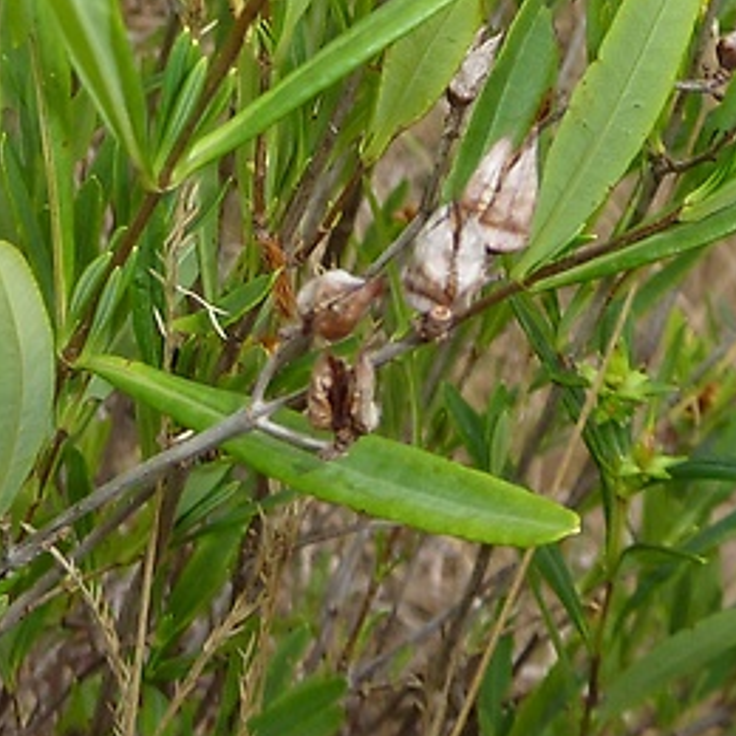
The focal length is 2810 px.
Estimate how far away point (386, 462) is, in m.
0.290
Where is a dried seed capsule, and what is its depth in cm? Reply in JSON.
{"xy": [445, 264], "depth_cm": 27.5}
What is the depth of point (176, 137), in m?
0.283
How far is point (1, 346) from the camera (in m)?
0.293
